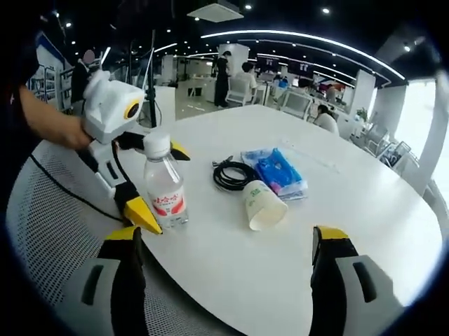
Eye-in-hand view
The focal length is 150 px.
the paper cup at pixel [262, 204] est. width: 65 millimetres
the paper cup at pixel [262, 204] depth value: 235 millimetres
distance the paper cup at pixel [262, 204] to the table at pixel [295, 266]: 134 millimetres
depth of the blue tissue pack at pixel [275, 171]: 366 millimetres
